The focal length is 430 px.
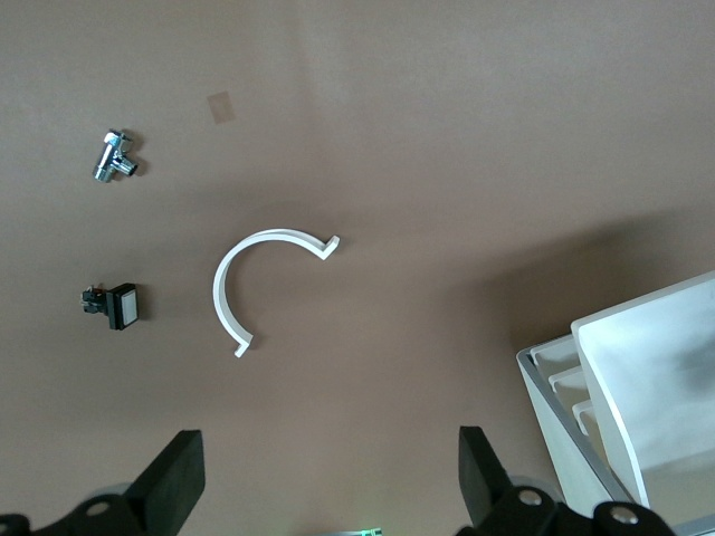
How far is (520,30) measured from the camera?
44.6cm

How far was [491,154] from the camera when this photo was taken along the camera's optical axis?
487 millimetres

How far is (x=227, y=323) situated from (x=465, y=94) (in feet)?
1.248

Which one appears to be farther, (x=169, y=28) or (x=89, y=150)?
(x=89, y=150)

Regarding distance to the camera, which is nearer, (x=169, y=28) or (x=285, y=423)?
(x=169, y=28)

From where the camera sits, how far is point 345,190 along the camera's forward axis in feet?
1.636

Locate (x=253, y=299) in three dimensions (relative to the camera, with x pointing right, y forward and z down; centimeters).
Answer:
(-13.5, 54.2, 3.4)

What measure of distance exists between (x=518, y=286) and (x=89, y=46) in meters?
0.550

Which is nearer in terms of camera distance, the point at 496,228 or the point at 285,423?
the point at 496,228

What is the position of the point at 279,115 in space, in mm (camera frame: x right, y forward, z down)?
(-89, 471, -172)

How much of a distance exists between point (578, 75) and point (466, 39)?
0.128 meters

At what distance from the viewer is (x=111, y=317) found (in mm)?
513

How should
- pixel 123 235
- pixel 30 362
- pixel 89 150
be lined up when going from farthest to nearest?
pixel 30 362
pixel 123 235
pixel 89 150

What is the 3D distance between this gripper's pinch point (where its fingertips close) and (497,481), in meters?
0.069

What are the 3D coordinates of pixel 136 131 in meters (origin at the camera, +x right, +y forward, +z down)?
(-0.247, 0.474, -0.157)

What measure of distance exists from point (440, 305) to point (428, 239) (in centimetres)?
8.8

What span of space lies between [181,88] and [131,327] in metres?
0.302

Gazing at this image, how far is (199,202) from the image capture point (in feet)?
1.645

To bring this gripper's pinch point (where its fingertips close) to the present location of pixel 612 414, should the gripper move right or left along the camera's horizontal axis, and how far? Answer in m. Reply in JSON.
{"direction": "right", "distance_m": 0.187}

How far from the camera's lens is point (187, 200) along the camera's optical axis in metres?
0.500

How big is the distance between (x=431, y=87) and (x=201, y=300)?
0.370 metres

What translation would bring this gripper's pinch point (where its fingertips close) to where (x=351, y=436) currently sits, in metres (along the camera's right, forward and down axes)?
(-0.003, 0.448, 0.169)

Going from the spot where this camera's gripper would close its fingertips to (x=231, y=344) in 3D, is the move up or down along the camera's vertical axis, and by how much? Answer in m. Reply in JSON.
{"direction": "down", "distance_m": 0.031}

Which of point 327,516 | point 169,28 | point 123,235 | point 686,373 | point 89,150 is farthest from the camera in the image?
point 327,516

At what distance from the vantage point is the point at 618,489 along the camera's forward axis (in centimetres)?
34.8

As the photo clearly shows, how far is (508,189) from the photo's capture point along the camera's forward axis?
0.500 meters

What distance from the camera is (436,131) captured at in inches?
18.82
